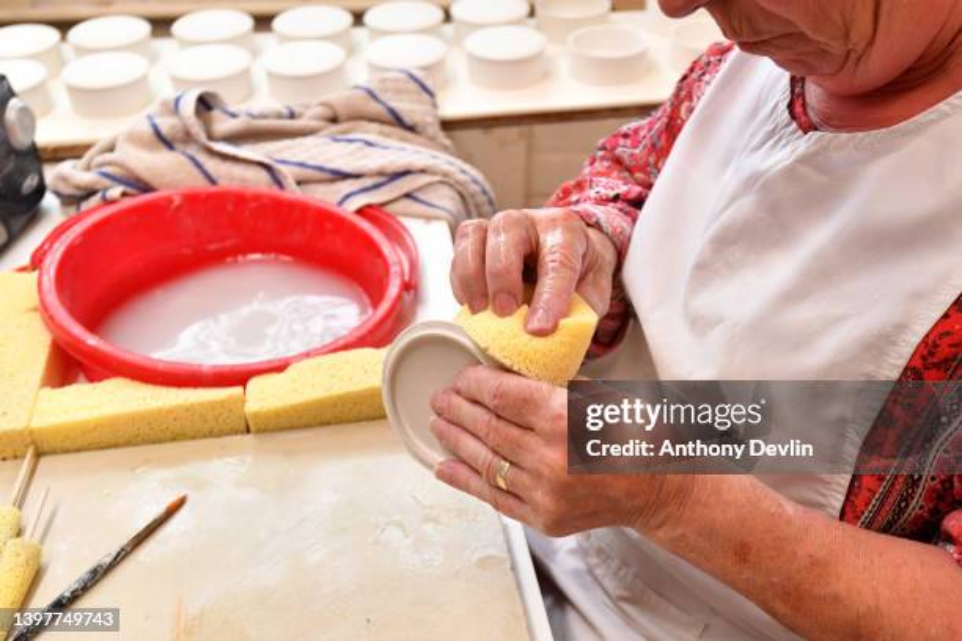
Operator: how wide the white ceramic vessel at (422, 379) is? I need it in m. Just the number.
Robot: 0.092
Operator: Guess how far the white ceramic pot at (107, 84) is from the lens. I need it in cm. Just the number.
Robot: 144.7
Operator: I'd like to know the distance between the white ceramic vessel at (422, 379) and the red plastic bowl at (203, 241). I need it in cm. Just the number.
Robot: 39.8
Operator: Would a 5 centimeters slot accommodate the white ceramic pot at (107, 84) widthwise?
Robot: no
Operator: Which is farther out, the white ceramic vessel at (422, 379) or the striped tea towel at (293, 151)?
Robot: striped tea towel
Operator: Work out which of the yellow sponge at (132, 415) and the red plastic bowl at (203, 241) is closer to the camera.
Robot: yellow sponge
